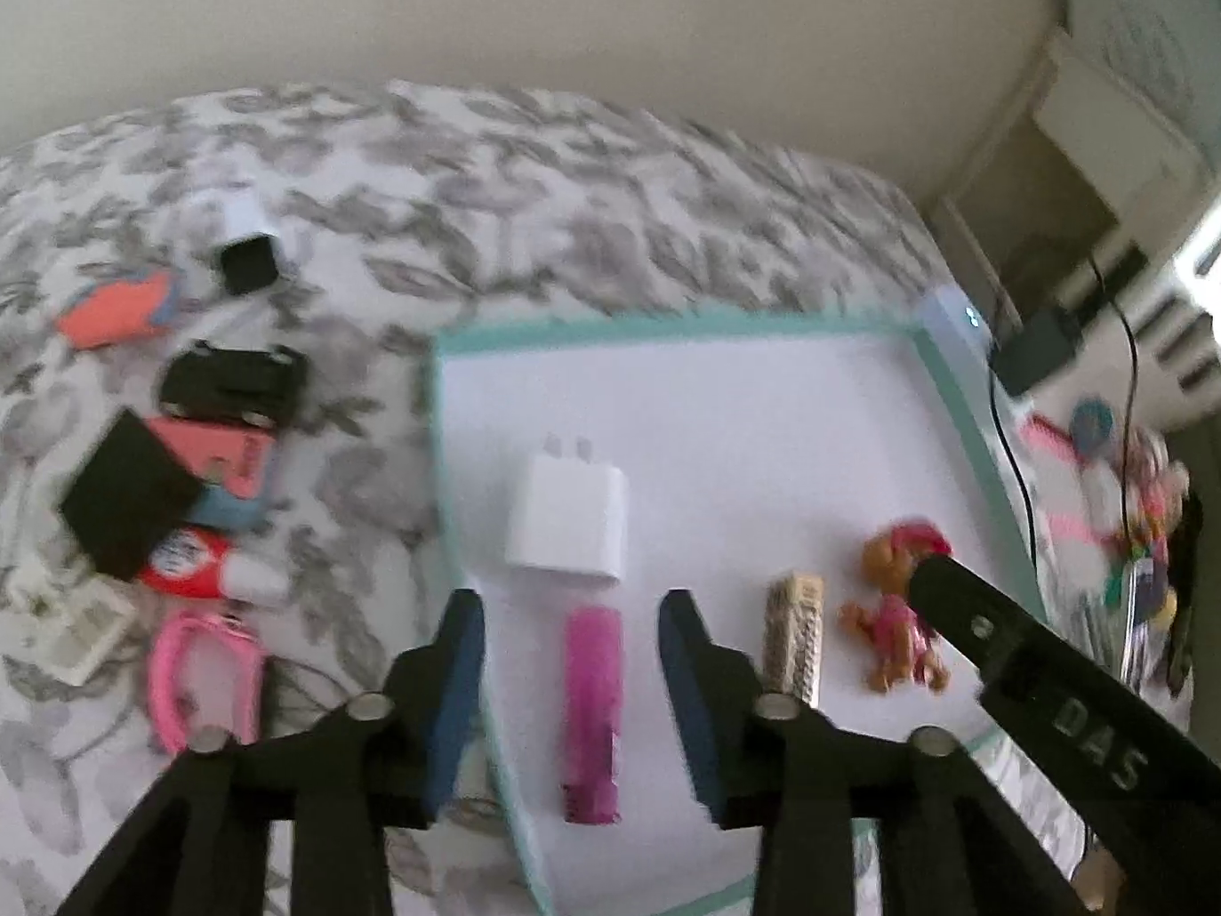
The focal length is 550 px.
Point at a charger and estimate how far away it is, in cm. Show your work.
Pixel: (566, 518)
Edges: (510, 507), (627, 523)
Size in pixels = sqrt((627 - 510)^2 + (523 - 507)^2) = 118 px
Physical size: about 4.1 cm
Depth = focal length * physical size / size in pixels = 550 * 4.1 / 118 = 19.1 cm
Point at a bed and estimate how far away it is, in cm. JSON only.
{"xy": [481, 211], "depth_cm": 28.1}
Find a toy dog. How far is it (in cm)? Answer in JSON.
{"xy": [895, 620], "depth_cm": 19.6}
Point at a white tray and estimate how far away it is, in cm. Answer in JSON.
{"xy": [748, 424], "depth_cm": 24.9}
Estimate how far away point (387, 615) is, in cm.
18.7
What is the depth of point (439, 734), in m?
0.08
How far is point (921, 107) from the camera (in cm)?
37.5
